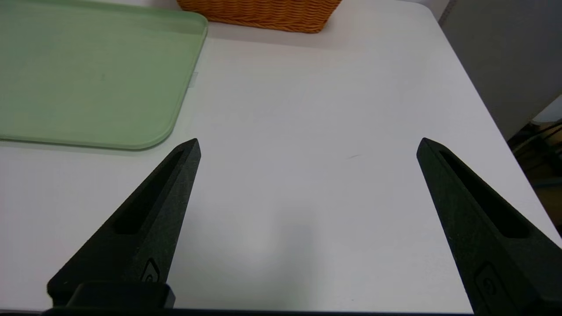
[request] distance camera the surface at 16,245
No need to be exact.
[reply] 0.22 meters
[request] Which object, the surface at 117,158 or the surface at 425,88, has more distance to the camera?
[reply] the surface at 425,88
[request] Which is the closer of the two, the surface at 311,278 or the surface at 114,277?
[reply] the surface at 114,277
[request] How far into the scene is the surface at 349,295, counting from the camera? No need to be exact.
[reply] 0.23 meters
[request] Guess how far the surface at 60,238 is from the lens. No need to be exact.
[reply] 0.23 meters
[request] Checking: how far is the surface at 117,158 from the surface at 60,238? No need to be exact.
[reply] 0.08 meters
